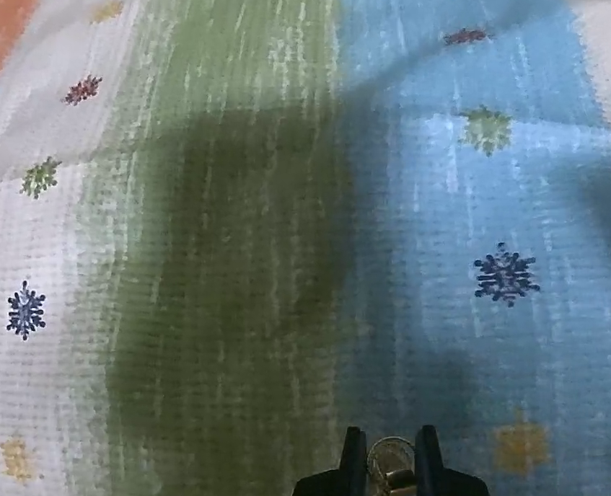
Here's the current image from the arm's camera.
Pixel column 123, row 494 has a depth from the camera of 0.12 meters.
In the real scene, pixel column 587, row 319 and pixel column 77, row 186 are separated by 0.21 meters, point to point.
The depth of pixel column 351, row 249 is 0.15 meters.
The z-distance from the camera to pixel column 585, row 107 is 0.16 meters.
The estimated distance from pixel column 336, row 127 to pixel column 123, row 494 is 0.15 meters.
